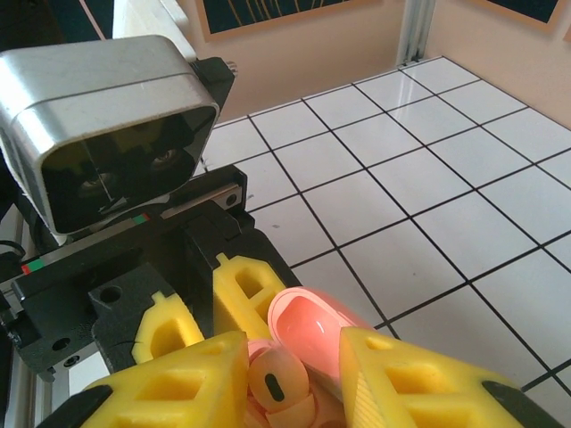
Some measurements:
point (78,105) distance from viewpoint ... 6.6 centimeters
point (131,246) vs point (366,234) closest ... point (131,246)
direct distance point (220,253)–point (14,145) ... 6.9 centimeters
more remote of point (220,253) and point (514,136) ... point (514,136)
